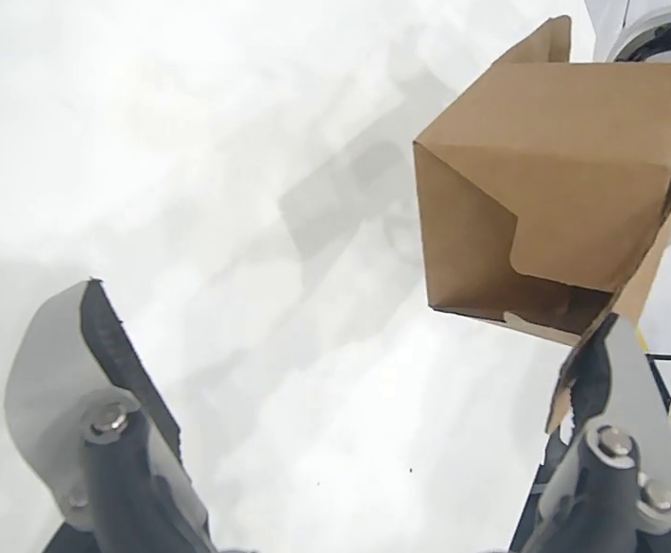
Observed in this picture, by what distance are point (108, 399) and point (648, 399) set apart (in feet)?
0.352

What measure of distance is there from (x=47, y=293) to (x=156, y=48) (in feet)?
0.403

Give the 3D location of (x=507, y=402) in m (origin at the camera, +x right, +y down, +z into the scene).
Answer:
(0.156, 0.114, 0.394)

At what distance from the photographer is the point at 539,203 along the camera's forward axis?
144mm

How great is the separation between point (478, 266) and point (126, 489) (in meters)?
0.150

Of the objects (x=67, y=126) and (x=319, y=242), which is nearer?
(x=67, y=126)

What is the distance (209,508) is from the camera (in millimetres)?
221

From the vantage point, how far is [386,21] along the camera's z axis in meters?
0.319

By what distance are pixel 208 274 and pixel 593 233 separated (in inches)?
6.76

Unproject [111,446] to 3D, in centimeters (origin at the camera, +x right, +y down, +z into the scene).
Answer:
(-3.6, 2.7, 7.3)

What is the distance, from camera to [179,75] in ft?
0.744

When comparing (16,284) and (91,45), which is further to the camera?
(91,45)

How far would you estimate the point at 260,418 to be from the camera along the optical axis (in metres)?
0.241

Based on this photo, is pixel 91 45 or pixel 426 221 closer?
pixel 426 221

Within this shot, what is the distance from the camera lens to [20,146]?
0.185m

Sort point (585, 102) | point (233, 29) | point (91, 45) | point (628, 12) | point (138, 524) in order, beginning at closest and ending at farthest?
1. point (138, 524)
2. point (585, 102)
3. point (91, 45)
4. point (233, 29)
5. point (628, 12)

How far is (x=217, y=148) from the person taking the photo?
9.33 inches

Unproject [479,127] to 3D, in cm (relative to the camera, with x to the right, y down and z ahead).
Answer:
(4.9, -5.1, 15.3)

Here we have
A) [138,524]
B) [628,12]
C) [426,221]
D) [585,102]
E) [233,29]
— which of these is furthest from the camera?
[628,12]

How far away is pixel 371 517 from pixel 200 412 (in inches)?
5.56

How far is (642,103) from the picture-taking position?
139mm

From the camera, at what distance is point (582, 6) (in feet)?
1.743

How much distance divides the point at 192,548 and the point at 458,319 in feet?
1.030
